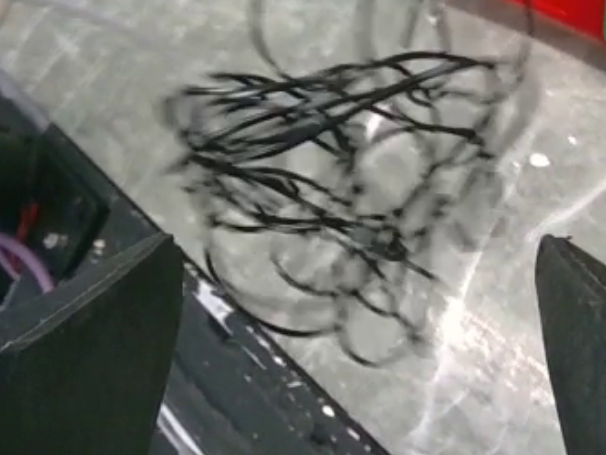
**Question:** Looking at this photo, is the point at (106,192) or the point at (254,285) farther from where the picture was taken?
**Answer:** point at (106,192)

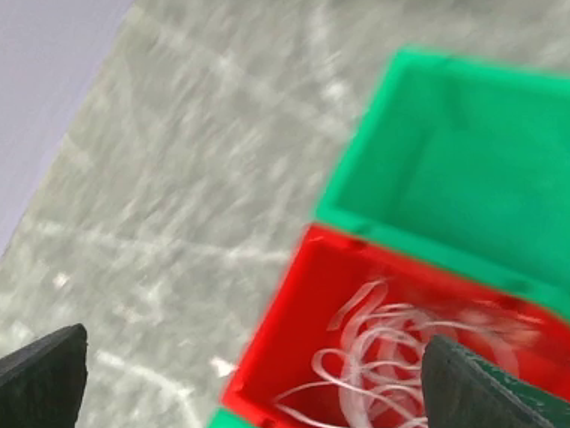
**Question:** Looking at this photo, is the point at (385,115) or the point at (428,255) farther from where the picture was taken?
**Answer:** point at (385,115)

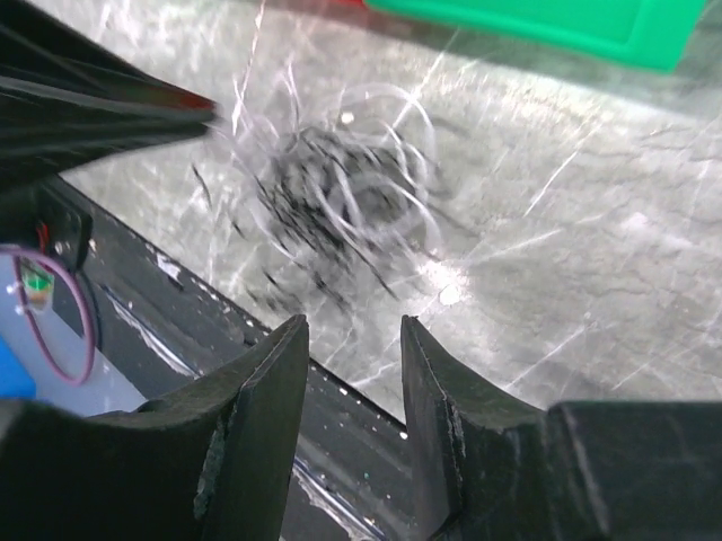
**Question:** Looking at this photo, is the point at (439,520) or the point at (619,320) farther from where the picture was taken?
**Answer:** point at (619,320)

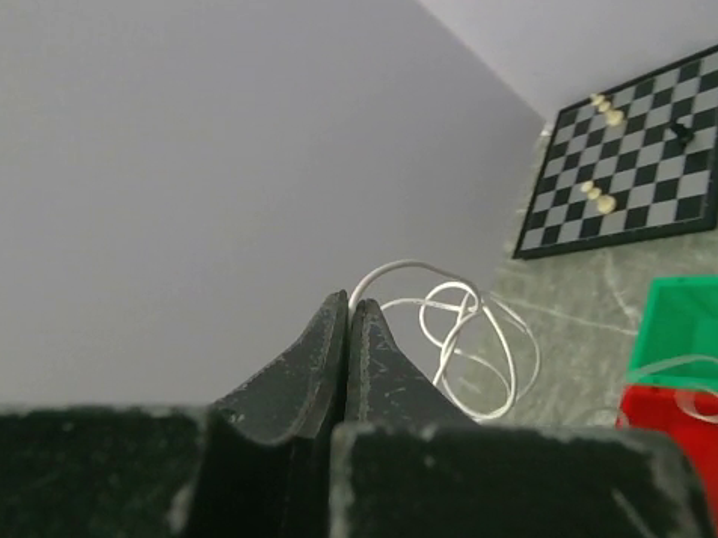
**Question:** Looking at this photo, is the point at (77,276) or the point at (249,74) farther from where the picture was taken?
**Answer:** point at (249,74)

